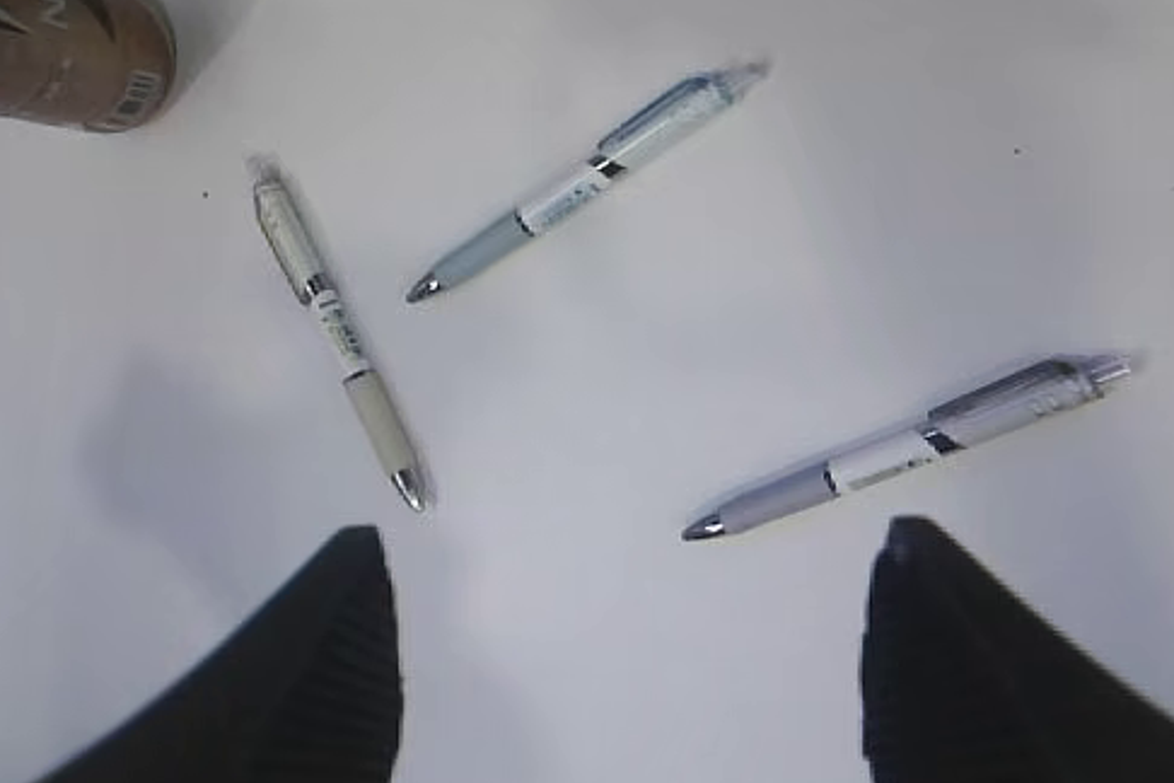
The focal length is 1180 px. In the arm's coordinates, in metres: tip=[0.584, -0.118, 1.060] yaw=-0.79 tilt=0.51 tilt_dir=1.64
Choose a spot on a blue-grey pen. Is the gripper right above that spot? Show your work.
Blue-grey pen: at (711, 93)
Spot straight below the gripper: (940, 304)
Offset right in the image ≈ -0.075 m
Offset up in the image ≈ 0.067 m
Image right, in the arm's axes = (cos(yaw), sin(yaw)) = (cos(-0.79), sin(-0.79)) = (0.704, -0.710)
Image up, in the arm's axes = (-sin(yaw), cos(yaw)) = (0.710, 0.704)
Move = offset right × image right + offset up × image up = -0.075 × (0.704, -0.710) + 0.067 × (0.710, 0.704) = (-0.005, 0.100) m
New position = tip + move = (0.584, -0.118) + (-0.005, 0.100) = (0.579, -0.018) m
Length of the move = √((-0.005)² + 0.100²) = 0.100 m
Lined up (within 0.02 m)? 0.100 ≥ 0.02, so no
